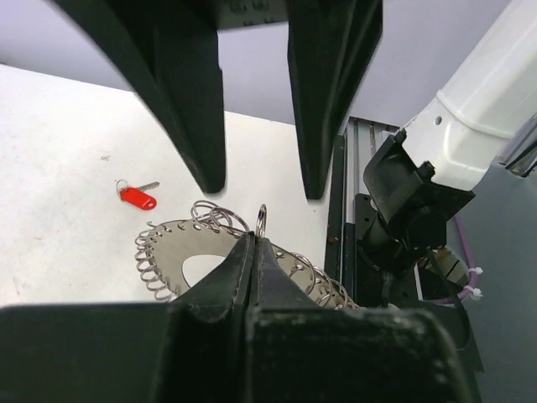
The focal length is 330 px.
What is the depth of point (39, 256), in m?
0.339
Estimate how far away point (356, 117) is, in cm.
60.6
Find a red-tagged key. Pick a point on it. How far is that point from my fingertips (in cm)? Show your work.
Where the fingertips would meet: pixel (255, 243), depth ≈ 14.9 cm
Red-tagged key: pixel (129, 195), depth ≈ 40.8 cm
Forward = object depth - fingertip depth = 40.8 - 14.9 = 25.9 cm
Right of the fingertips ≈ -16.5 cm
Down from the fingertips ≈ -3.0 cm
Total distance = sqrt(forward^2 + right^2 + down^2) = sqrt(25.9^2 + (-16.5)^2 + (-3.0)^2) = 30.9 cm
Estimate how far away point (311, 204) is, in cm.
44.3
